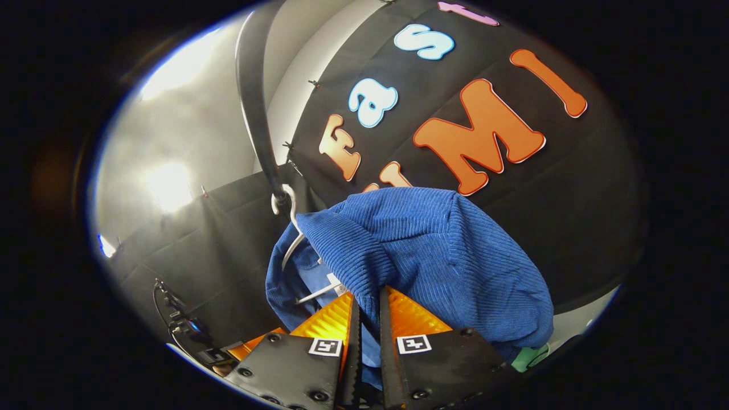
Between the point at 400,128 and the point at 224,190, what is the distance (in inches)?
35.66

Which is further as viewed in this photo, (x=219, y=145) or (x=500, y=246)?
(x=219, y=145)

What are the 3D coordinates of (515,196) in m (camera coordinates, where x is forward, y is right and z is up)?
(0.434, 0.472, 0.046)

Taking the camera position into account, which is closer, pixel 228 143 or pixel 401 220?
pixel 401 220

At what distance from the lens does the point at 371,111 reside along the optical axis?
652 millimetres

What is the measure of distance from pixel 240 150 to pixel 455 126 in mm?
1493

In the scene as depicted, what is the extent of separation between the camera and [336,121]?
796 millimetres

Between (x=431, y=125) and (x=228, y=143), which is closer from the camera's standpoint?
(x=431, y=125)

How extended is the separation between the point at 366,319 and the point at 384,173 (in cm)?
68.1

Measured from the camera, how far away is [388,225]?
7.49 inches

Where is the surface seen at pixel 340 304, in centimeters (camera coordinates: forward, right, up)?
(11.0, -1.8, -7.5)

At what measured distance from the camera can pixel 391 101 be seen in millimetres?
572

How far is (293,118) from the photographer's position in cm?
100.8

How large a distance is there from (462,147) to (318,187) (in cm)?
86.5

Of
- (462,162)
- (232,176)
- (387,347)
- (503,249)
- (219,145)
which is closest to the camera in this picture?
(387,347)

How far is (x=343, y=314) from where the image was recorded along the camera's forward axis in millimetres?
98

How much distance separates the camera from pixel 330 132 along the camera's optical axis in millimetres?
853

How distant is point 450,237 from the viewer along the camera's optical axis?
0.160 metres

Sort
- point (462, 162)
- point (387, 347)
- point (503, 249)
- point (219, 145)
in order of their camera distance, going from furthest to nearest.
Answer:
point (219, 145) > point (462, 162) > point (503, 249) > point (387, 347)

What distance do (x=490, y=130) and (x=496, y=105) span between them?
0.098 metres

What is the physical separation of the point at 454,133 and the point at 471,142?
0.209 ft

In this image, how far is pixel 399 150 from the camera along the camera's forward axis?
642mm

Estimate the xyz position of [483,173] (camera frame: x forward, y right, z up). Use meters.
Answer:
(0.473, 0.366, 0.126)
